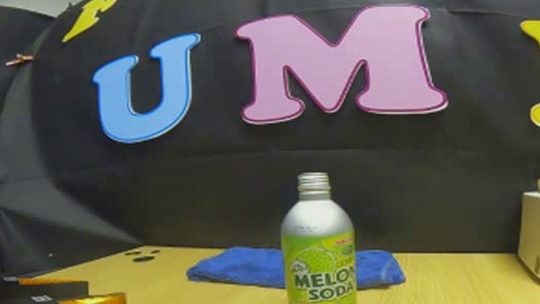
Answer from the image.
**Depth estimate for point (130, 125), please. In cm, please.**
approximately 75.2cm

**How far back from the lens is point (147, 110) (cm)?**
approximately 75.0cm

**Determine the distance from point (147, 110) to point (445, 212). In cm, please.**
approximately 69.9cm

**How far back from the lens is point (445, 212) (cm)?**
approximately 55.3cm

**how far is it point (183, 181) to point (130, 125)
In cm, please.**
approximately 20.8cm

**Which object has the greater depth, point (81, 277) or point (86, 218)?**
point (86, 218)

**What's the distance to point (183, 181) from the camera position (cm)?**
approximately 74.6cm

